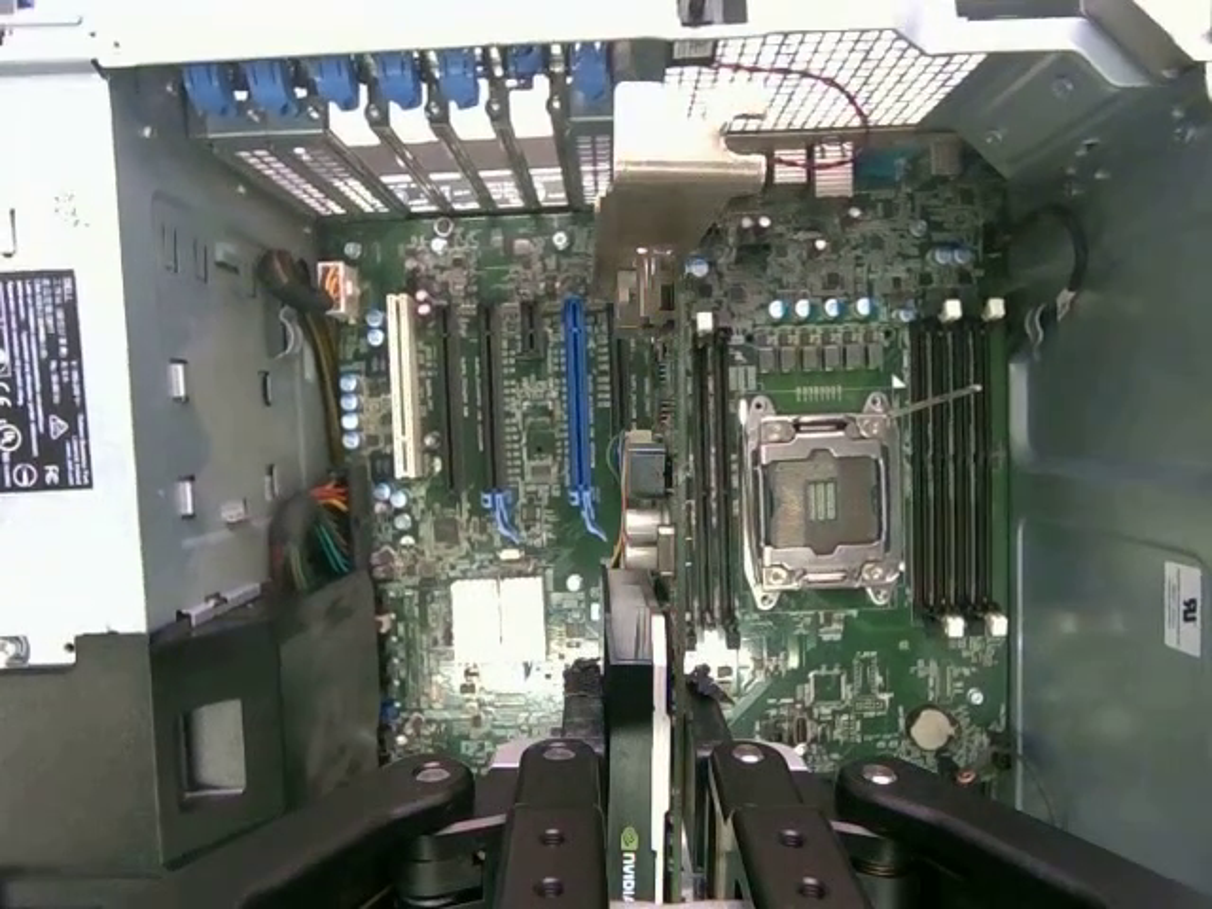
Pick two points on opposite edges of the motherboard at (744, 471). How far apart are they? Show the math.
Actual size ≈ 30.6 cm
Endpoints: (370, 481), (1004, 465)
Size in pixels = √((1004 − 370)² + (481 − 465)²) = 634 px
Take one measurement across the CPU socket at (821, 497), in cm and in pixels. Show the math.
Actual size ≈ 8.3 cm
Endpoints: (820, 416), (823, 588)
Size in pixels = √((823 − 820)² + (588 − 416)²) = 172 px
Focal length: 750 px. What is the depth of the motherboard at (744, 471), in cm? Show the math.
Depth = focal length × actual size / size in pixels = 750 × 30.6 / 634 = 36.2 cm
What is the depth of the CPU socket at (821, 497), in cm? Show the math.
Depth = focal length × actual size / size in pixels = 750 × 8.3 / 172 = 36.2 cm
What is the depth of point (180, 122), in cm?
24.7
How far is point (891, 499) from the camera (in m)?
0.36
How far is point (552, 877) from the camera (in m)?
0.07
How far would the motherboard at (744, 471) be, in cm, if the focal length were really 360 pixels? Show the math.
Depth = focal length × actual size / size in pixels = 360 × 30.6 / 634 = 17.4 cm
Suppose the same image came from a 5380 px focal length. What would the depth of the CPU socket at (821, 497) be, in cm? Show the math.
Depth = focal length × actual size / size in pixels = 5380 × 8.3 / 172 = 259.6 cm
